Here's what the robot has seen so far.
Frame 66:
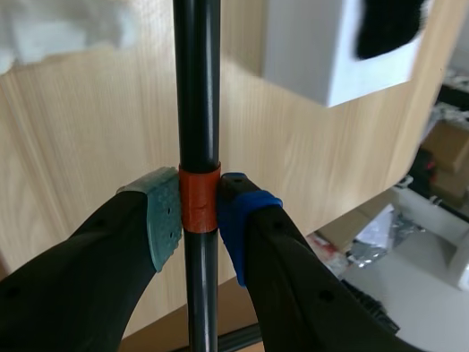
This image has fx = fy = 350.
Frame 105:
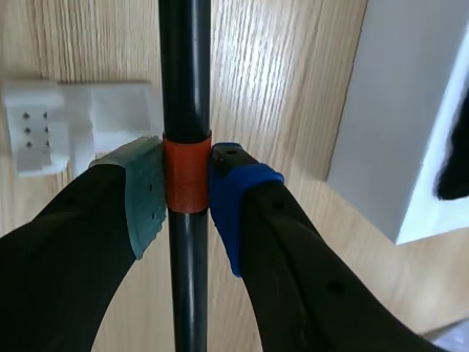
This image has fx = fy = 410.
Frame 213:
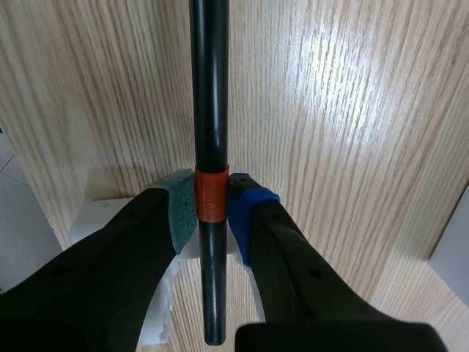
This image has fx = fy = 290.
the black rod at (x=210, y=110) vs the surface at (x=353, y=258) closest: The black rod at (x=210, y=110).
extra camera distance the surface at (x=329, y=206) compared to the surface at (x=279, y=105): 4.0 centimeters.
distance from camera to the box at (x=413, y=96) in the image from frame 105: 23.4 centimeters.
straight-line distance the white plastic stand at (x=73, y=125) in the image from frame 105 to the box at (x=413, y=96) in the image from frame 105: 18.5 centimeters.
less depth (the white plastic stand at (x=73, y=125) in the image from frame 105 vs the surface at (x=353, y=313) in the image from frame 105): The surface at (x=353, y=313) in the image from frame 105.
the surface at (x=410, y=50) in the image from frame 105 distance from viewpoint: 23.1 centimeters.
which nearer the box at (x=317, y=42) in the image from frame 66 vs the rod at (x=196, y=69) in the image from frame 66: The rod.
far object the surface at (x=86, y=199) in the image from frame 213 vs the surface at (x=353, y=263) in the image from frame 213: The surface at (x=353, y=263) in the image from frame 213.
